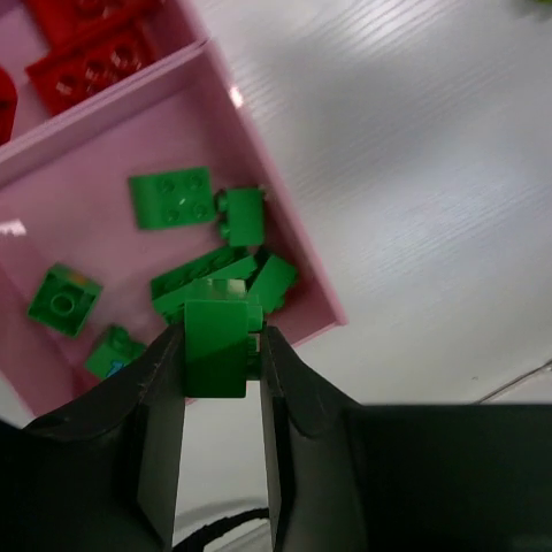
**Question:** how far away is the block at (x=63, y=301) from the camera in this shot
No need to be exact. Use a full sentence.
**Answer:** Looking through the camera, the block at (x=63, y=301) is about 10 in away.

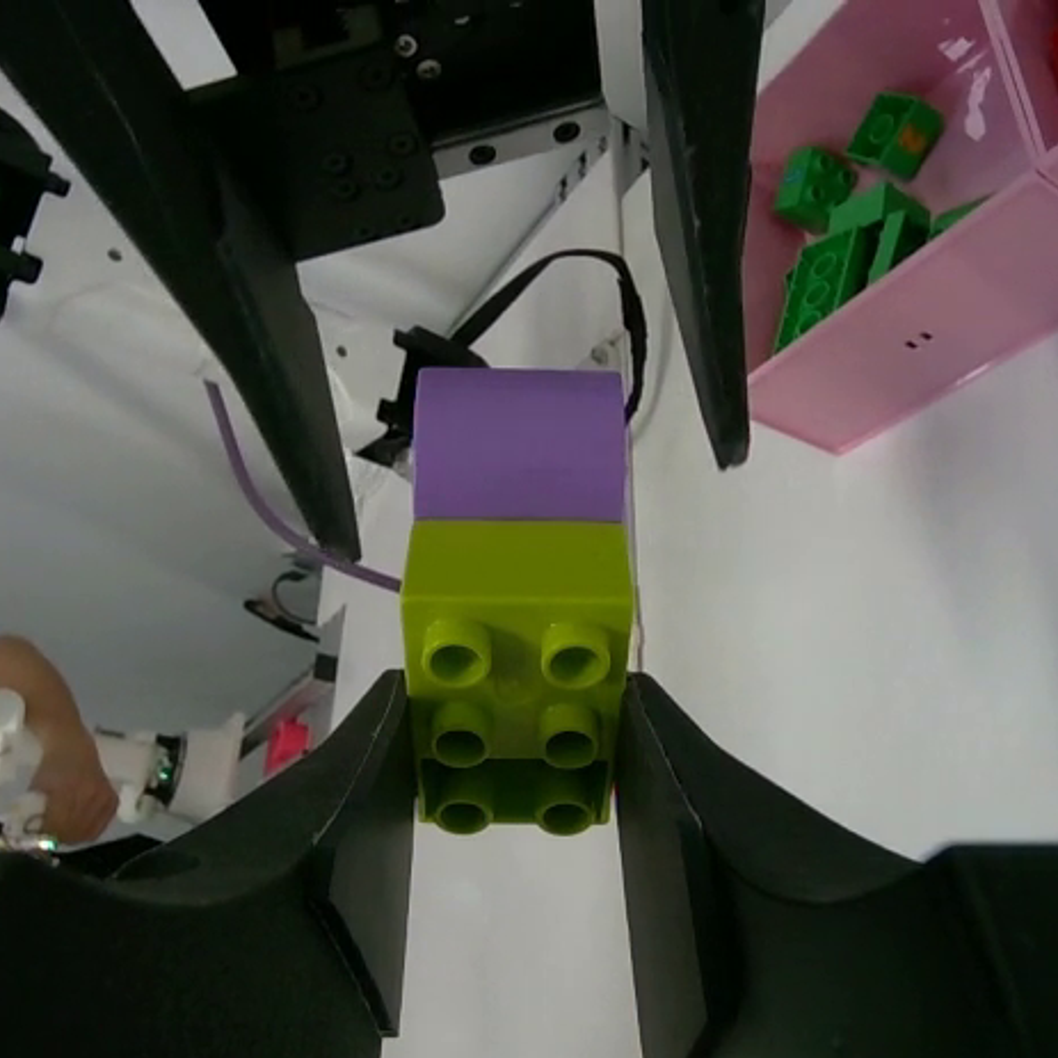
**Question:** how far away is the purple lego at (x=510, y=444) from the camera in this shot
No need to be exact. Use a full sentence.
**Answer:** Looking through the camera, the purple lego at (x=510, y=444) is about 5 in away.

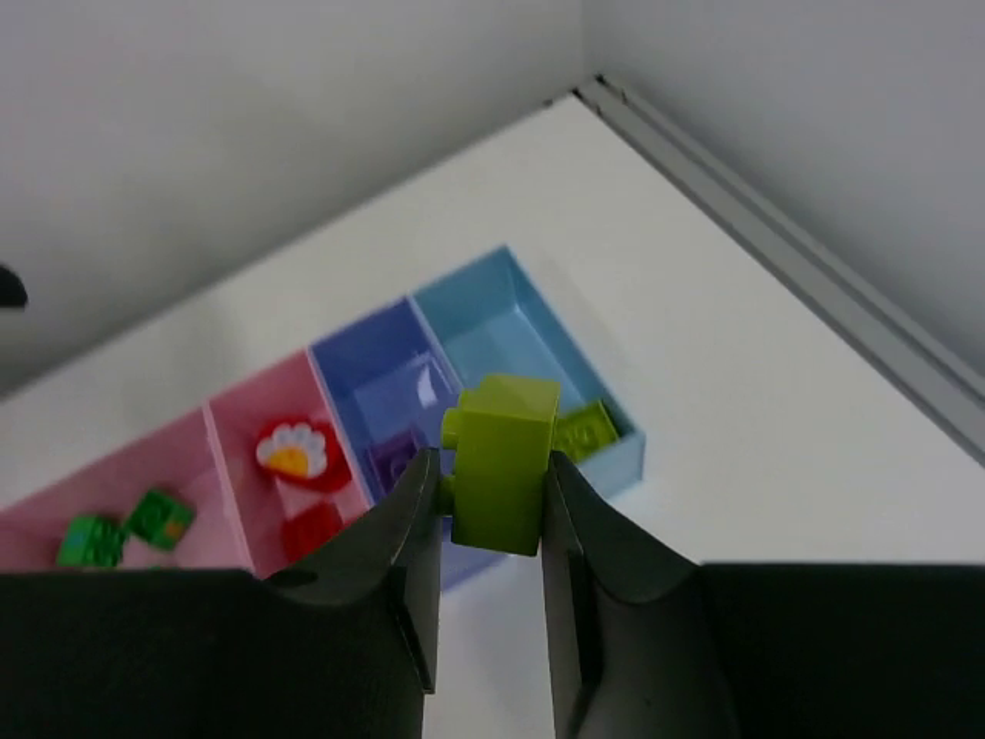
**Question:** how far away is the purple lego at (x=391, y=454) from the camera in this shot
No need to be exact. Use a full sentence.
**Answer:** Looking through the camera, the purple lego at (x=391, y=454) is about 15 in away.

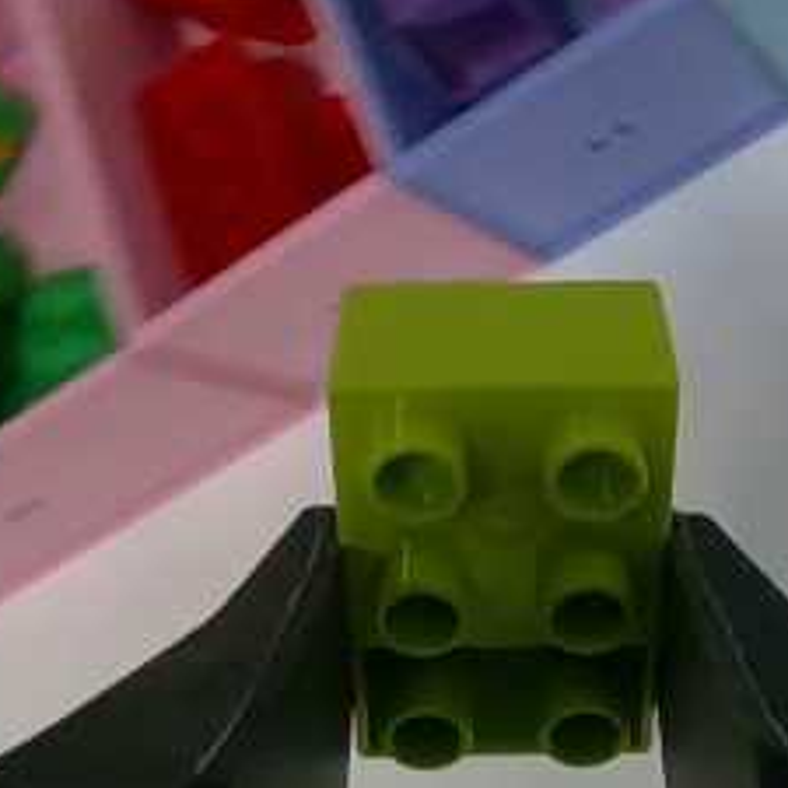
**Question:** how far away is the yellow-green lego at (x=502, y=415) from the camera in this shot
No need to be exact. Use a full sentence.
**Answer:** Looking through the camera, the yellow-green lego at (x=502, y=415) is about 5 in away.

